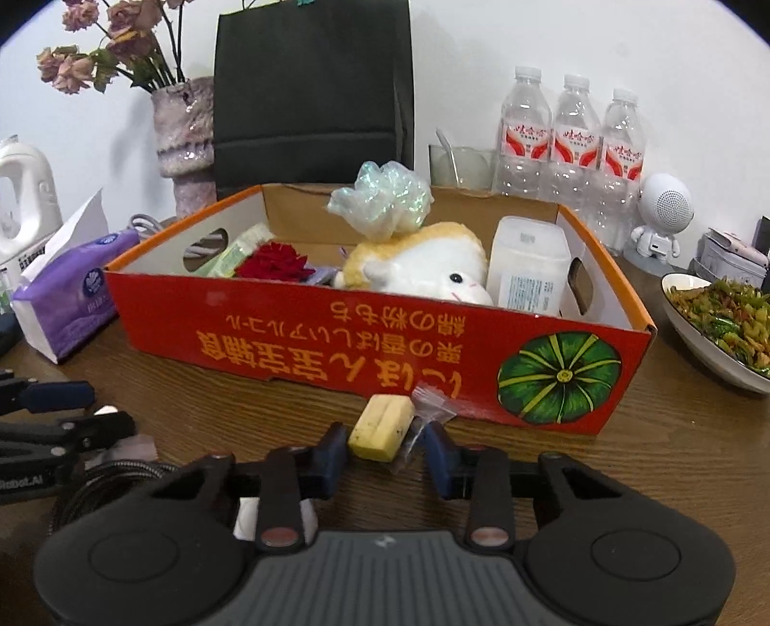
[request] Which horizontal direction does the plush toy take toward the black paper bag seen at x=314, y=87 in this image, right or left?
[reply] Left
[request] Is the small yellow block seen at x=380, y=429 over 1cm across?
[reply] Yes
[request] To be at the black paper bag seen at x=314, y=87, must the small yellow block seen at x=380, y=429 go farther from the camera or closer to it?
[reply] Farther
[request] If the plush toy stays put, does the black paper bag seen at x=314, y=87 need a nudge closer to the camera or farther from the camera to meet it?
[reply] Closer
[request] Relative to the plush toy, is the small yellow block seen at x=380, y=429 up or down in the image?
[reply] Down
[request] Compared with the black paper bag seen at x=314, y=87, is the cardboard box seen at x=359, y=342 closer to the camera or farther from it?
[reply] Closer
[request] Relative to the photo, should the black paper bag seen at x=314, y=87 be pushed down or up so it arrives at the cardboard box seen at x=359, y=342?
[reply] Down
